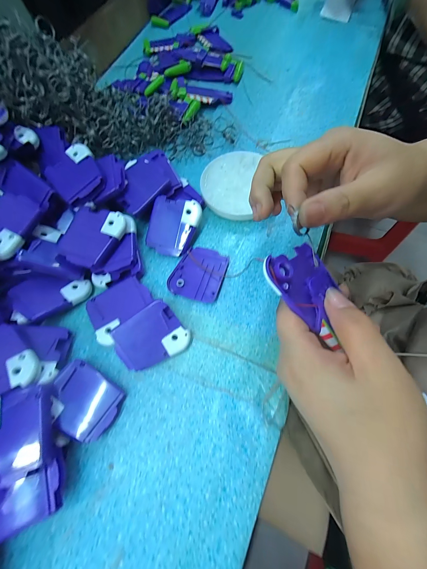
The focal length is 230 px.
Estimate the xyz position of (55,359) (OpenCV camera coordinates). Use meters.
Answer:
(-0.140, 0.067, 0.205)

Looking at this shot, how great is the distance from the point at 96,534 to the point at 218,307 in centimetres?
19.9

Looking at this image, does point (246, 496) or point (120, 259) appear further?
point (120, 259)

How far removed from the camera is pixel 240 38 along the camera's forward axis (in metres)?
0.413

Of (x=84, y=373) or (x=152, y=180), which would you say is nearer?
(x=84, y=373)

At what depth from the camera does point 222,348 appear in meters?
0.219

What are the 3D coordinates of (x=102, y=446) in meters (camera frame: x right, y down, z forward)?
(-0.093, 0.136, 0.196)

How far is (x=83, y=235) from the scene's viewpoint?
0.228 m

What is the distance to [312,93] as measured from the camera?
0.346m

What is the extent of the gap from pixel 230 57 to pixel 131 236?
352 mm

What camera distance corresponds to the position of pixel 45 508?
0.159 metres

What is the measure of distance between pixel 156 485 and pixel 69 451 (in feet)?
0.261

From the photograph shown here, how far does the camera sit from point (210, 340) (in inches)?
8.77

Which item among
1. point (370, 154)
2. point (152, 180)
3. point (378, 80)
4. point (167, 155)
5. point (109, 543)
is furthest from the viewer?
point (378, 80)

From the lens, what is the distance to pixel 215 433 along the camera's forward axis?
19.5 cm

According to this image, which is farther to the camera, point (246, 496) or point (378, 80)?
point (378, 80)

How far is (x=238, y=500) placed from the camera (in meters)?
0.179

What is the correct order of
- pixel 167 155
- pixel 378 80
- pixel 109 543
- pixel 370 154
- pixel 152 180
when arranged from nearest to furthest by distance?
pixel 370 154
pixel 109 543
pixel 152 180
pixel 167 155
pixel 378 80

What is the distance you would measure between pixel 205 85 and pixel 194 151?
0.144 metres

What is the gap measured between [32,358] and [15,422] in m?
0.047

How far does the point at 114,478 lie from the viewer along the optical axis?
186 mm

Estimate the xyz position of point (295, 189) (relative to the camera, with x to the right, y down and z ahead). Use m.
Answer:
(0.053, -0.062, 0.151)

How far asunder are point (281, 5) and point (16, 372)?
72.6cm
